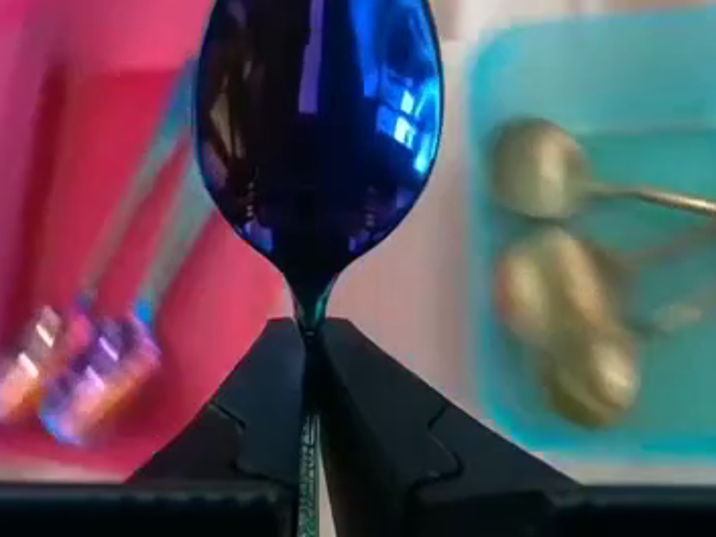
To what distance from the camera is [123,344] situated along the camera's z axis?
0.814 feet

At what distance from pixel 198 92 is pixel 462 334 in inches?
6.91

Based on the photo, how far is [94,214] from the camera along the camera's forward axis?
0.927 ft

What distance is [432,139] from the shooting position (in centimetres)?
10.2

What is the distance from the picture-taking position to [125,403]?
9.86 inches

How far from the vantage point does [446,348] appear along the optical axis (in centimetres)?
25.5

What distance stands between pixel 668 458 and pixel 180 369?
17.6 centimetres

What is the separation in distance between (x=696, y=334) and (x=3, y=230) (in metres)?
0.27

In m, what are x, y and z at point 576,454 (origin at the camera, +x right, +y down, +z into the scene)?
(0.073, 0.063, 0.242)

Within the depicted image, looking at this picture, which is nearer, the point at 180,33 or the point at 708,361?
the point at 708,361

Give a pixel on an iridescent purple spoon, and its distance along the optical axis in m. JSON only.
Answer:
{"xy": [316, 70], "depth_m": 0.093}

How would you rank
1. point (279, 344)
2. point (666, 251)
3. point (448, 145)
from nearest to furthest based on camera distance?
1. point (279, 344)
2. point (666, 251)
3. point (448, 145)

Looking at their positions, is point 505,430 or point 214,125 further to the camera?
point 505,430

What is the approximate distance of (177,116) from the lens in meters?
0.28

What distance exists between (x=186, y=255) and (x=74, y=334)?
5.7cm

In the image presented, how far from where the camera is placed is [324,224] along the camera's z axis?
101mm

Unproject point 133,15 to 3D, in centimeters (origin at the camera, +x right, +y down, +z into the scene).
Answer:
(-9.3, -10.5, 25.8)

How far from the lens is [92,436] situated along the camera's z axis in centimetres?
24.1
